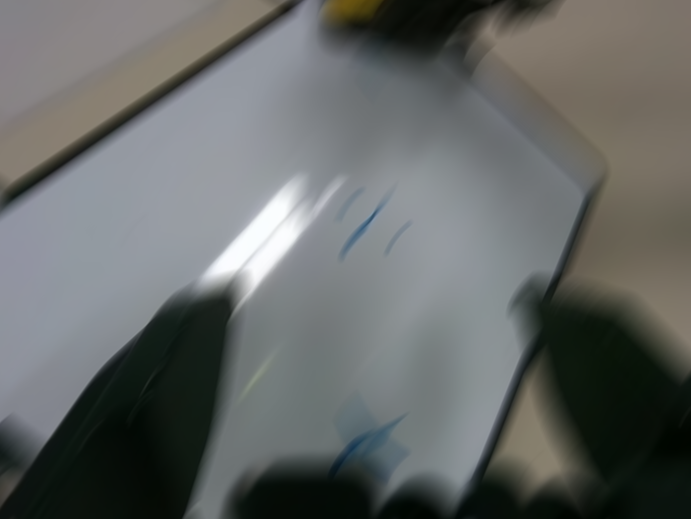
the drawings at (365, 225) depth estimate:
8 in
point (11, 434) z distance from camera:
5 in
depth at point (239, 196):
7 in
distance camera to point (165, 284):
6 in
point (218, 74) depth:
7 in
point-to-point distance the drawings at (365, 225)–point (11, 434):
6 in
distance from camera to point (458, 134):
9 in
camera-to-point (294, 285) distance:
7 in
